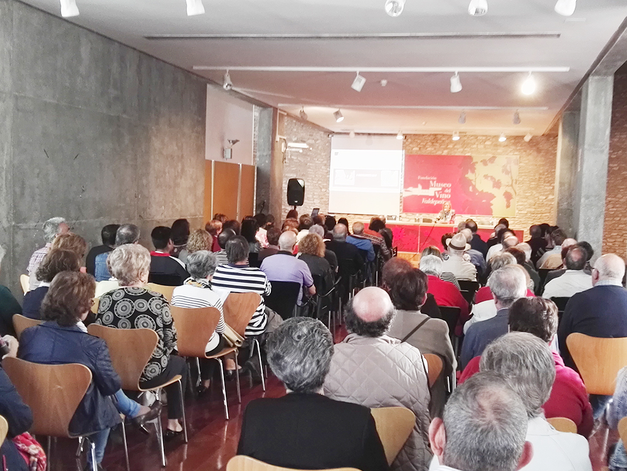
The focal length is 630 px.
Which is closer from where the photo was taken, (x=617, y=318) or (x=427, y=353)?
(x=427, y=353)

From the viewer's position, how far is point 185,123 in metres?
10.2

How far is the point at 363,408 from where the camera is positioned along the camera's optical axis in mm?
1962

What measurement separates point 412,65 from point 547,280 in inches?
155

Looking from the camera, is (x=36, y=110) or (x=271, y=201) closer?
(x=36, y=110)

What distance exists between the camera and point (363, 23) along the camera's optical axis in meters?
6.56

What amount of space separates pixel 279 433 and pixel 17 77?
581 centimetres

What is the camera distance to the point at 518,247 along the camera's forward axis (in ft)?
21.5

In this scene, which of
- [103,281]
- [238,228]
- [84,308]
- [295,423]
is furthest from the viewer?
[238,228]

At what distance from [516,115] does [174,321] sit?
374 inches

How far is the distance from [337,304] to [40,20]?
4663mm

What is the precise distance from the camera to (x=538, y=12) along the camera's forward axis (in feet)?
19.2

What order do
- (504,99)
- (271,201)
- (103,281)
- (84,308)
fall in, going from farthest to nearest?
1. (271,201)
2. (504,99)
3. (103,281)
4. (84,308)

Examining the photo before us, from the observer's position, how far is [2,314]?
372cm

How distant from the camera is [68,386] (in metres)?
2.92

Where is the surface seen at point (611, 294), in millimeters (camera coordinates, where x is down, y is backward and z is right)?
(368, -3873, 1870)

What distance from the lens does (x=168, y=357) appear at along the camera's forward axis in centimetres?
388

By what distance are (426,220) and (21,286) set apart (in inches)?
490

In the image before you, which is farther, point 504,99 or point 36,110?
point 504,99

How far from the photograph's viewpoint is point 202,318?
4.21m

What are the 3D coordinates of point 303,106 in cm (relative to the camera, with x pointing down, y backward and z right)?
(-272, -1340, -20)

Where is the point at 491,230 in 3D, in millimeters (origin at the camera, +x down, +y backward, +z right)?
(-146, -17025, 4865)

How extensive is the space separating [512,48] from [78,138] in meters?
5.18
